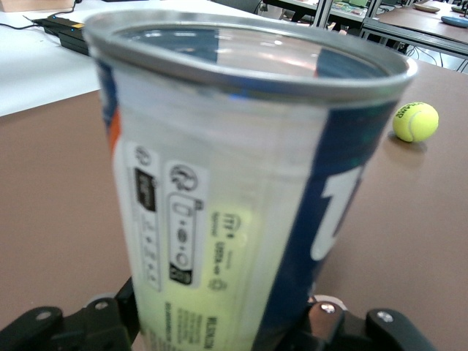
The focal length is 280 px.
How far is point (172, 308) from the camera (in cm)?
9.4
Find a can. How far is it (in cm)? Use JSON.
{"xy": [241, 190], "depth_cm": 7.2}
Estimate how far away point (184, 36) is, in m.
0.116
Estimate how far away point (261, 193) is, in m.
0.072
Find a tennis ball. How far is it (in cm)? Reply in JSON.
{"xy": [416, 121], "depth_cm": 47.2}
